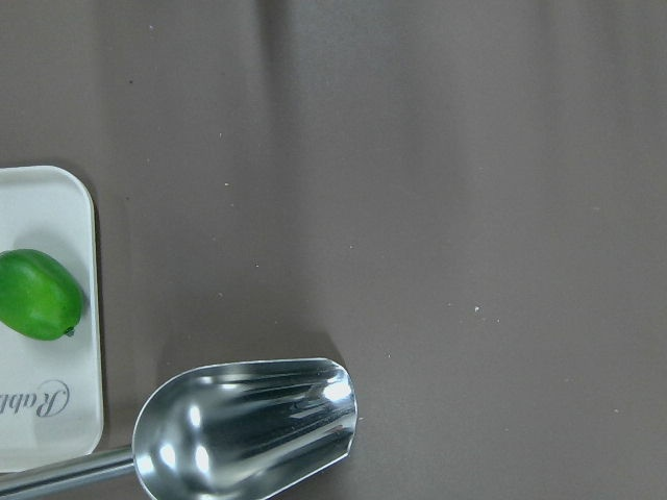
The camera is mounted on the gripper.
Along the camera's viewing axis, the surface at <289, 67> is 354 millimetres out.
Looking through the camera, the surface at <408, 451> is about 347 millimetres away.
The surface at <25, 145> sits 363 millimetres from the camera.
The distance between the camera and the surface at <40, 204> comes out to 360 millimetres.
